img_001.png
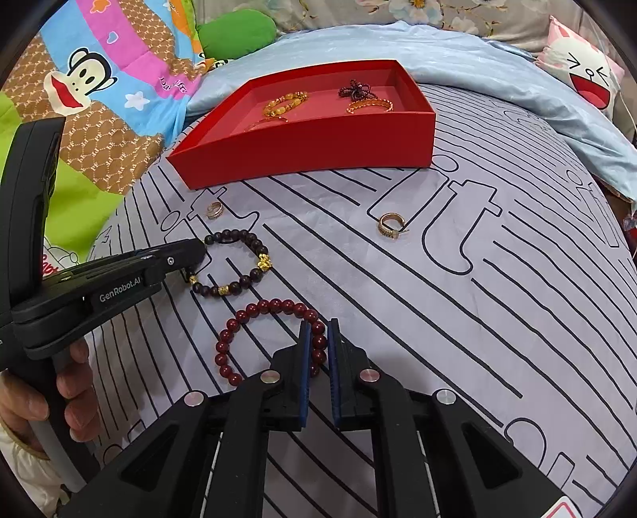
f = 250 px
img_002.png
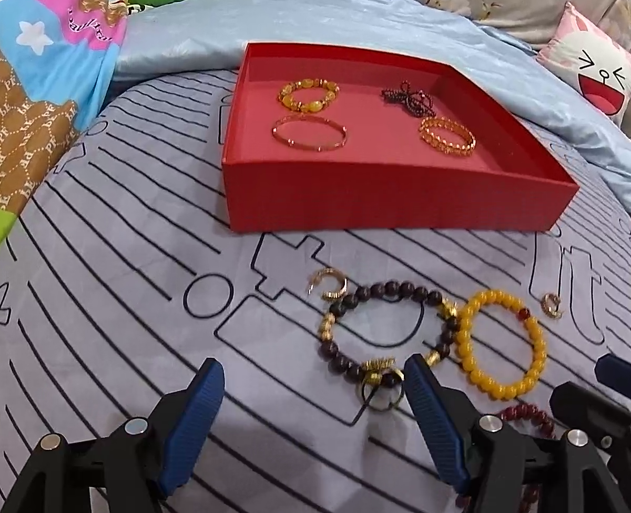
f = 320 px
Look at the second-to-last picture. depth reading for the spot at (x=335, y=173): 19.3 centimeters
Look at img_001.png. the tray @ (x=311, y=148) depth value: 17.7 centimeters
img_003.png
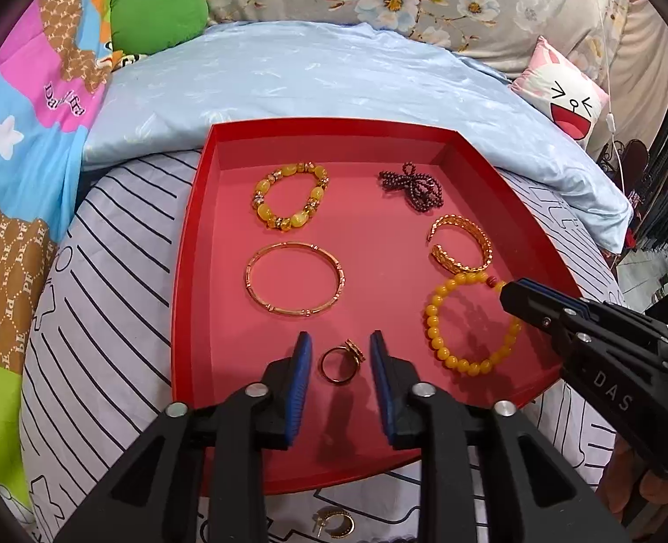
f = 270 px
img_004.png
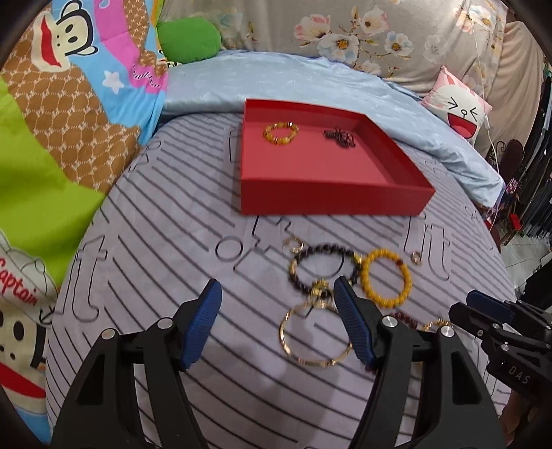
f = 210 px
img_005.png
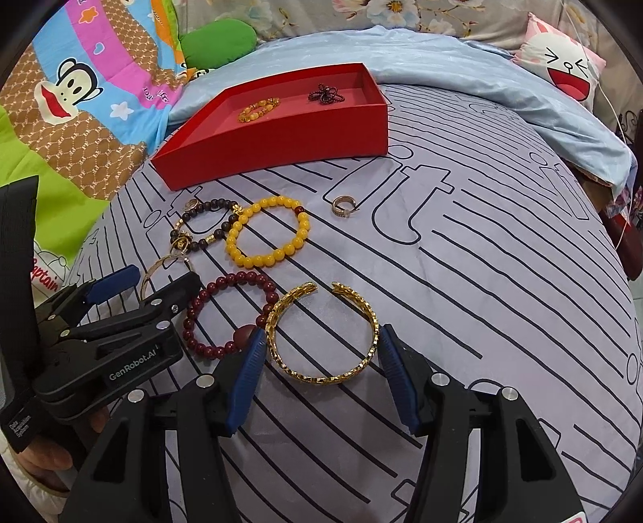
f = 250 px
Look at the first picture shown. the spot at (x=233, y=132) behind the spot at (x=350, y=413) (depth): 22.6 centimeters
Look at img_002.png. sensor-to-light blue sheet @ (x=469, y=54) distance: 46.9 centimeters
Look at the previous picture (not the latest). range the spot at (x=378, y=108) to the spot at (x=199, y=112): 46.7 centimeters
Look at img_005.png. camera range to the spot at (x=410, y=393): 7.2 centimeters
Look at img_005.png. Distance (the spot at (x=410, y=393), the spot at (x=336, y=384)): 5.1 centimeters
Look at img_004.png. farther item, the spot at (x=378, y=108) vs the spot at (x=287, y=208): The spot at (x=378, y=108)
